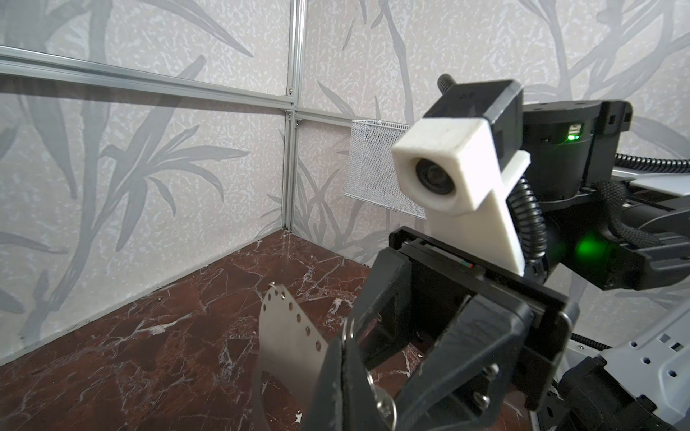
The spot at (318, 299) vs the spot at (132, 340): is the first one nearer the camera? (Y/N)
N
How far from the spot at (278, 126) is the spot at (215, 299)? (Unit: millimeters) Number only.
494
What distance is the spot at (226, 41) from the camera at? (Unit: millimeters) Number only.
551
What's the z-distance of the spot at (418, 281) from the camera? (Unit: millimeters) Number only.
143
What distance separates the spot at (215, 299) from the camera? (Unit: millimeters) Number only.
518
